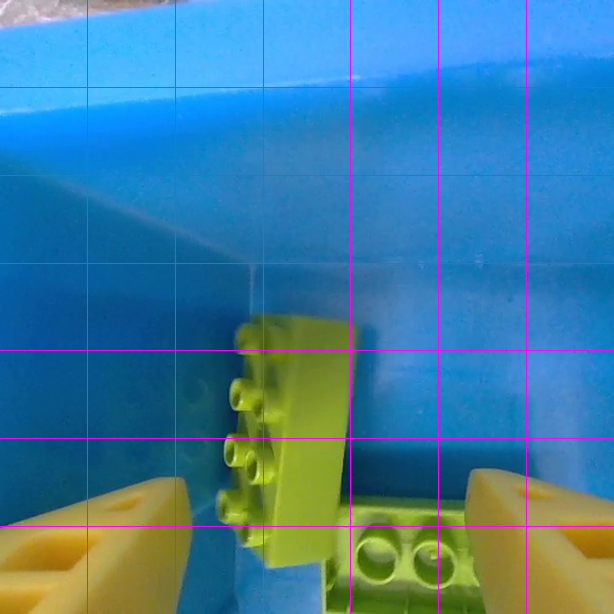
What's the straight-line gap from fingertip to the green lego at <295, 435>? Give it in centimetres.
~3.5 centimetres
